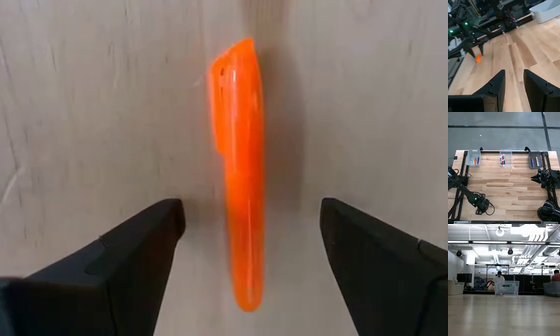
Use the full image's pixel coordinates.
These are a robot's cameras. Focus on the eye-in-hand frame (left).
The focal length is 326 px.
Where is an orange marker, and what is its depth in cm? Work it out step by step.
Pixel: (240, 166)
Endpoints: (231, 46), (255, 310)
Span in pixels = √((255 - 231)² + (310 - 46)²) = 265 px
True span ≈ 7.1 cm
Distance = focal length · true span / span in pixels = 326 · 7.1 / 265 = 8.7 cm
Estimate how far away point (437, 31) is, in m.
0.08
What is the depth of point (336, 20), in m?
0.07
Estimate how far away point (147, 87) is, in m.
0.08
